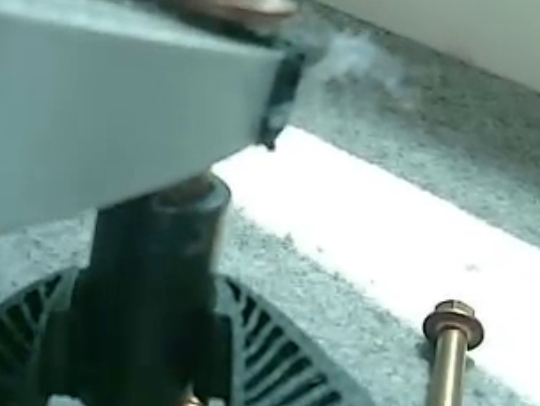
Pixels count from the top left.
### How far away from the viewer does the sleeve at pixel [160, 242] sit? Measure in meters. Return JSON.
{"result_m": 0.109}

### What's the distance from my viewpoint to the spot at pixel [303, 291]? Measure in meters. Return JSON.
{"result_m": 0.305}

### For this image, determine the depth of the spot at pixel [223, 75]. Measure in meters. Return JSON.
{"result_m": 0.087}

### Measure the straight-line distance from the sleeve at pixel [160, 242] to the spot at pixel [223, 75]. Measure in meters. Return JSON.
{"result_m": 0.031}

### How much distance separates the camera from the spot at pixel [457, 249]? Measure in meters. Return JSON.
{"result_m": 0.342}

### From this vantage point, how far off is the spot at pixel [287, 334]? Measure in meters. Return JSON.
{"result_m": 0.112}

